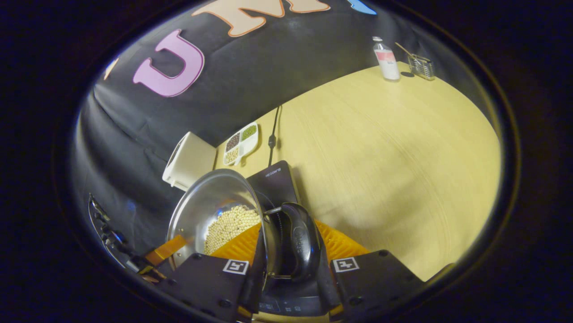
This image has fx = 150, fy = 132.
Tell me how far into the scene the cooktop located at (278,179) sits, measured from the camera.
26.2 centimeters.
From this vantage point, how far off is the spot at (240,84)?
39.0 centimeters.
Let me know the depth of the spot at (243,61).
31.9 centimeters.
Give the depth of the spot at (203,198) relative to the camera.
24.3 centimeters.
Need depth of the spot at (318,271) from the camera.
6.8 centimeters.
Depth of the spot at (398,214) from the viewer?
16.4 centimeters.
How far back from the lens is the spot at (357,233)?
18.6 centimeters.
